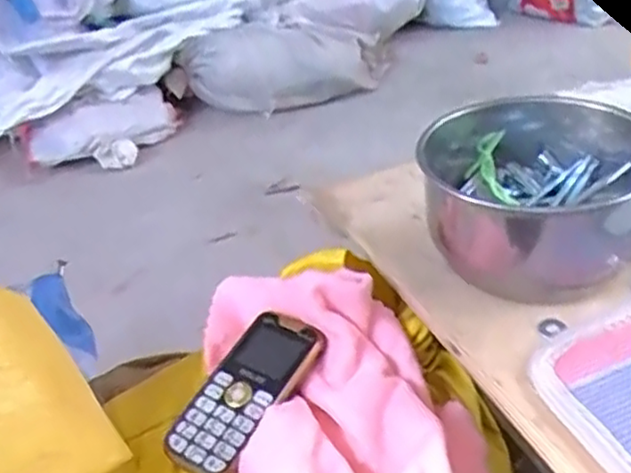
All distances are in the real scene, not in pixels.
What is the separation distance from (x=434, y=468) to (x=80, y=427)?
0.214 m

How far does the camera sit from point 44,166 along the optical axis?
202.5 centimetres

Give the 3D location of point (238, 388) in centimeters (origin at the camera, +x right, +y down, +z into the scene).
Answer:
(-5.4, 10.6, 48.0)

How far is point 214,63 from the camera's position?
2.649 meters

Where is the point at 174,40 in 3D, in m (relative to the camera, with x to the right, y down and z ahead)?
(-0.487, -0.681, 2.411)

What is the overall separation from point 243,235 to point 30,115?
782mm

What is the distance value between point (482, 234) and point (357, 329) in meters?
0.114

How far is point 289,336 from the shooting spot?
0.505m

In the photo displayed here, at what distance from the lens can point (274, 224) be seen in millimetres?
1640

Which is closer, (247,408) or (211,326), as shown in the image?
(247,408)

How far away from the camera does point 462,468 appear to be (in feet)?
1.359

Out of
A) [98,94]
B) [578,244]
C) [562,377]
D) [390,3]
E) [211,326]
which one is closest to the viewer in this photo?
[562,377]

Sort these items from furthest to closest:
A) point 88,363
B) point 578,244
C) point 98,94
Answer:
point 98,94 → point 88,363 → point 578,244

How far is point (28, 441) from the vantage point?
0.393 meters

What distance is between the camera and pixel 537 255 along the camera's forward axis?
1.512 ft

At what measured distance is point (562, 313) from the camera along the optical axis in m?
0.459

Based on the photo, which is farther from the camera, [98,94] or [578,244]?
[98,94]

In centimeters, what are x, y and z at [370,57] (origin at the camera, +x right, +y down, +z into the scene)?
(20.1, -65.2, 248.4)

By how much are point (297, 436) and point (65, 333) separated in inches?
16.64

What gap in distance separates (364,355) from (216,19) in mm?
2225

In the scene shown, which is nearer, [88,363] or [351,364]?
[351,364]

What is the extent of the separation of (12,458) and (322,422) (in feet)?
0.621

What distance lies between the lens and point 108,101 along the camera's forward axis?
2.376 meters
